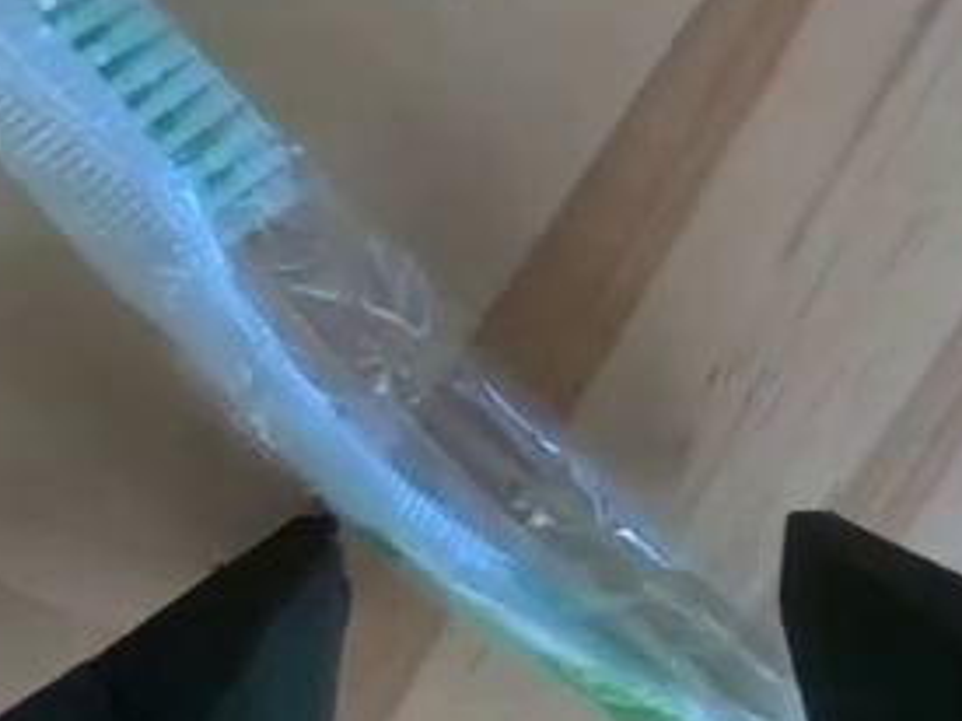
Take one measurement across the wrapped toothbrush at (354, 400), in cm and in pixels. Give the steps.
Physical size ~ 1.8 cm
Endpoints: (286, 467), (436, 320)
Size in the image = sqrt((436 - 286)**2 + (467 - 320)**2) = 210 px
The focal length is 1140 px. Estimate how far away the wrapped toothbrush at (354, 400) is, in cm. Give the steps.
Distance = focal length * physical size / size in the image = 1140 * 1.8 / 210 = 9.8 cm
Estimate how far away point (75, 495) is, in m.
0.10
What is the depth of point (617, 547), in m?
0.11
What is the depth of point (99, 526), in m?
0.10
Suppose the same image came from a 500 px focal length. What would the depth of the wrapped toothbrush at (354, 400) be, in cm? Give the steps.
Distance = focal length * physical size / size in the image = 500 * 1.8 / 210 = 4.3 cm
